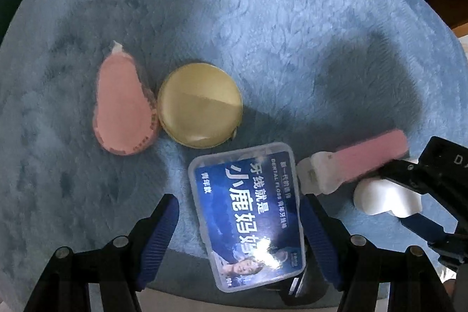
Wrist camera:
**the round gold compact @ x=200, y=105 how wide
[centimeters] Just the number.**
5.1

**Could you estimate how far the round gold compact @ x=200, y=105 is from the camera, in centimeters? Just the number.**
12.1

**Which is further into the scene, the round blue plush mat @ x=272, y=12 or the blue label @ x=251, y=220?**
round blue plush mat

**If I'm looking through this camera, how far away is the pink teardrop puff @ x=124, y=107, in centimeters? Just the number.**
11.8

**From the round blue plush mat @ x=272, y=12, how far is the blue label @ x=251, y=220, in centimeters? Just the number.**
14.5

